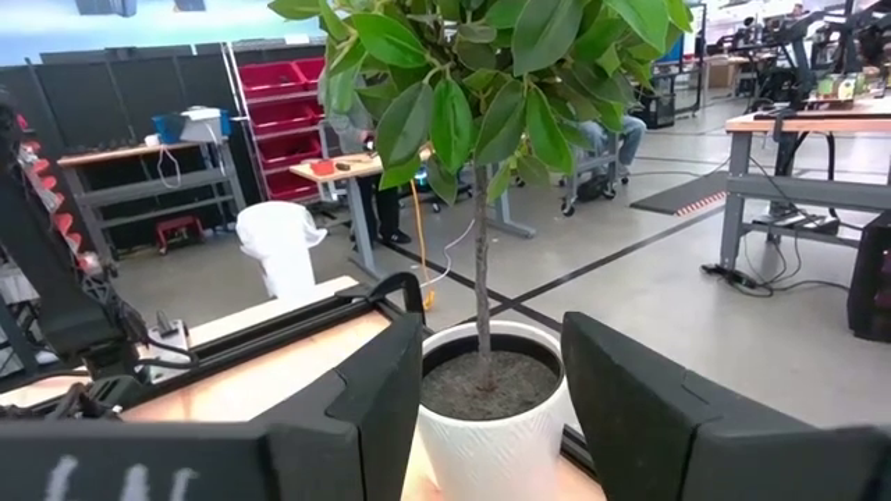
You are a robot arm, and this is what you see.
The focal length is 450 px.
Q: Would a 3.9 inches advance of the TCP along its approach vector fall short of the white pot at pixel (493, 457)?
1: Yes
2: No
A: 1
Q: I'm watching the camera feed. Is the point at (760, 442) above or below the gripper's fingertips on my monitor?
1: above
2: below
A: 2
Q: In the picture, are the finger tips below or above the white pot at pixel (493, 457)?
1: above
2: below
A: 1
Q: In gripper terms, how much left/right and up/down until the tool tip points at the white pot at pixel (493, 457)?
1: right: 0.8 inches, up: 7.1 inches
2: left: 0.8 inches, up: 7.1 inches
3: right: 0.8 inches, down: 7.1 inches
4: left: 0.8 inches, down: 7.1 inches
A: 3
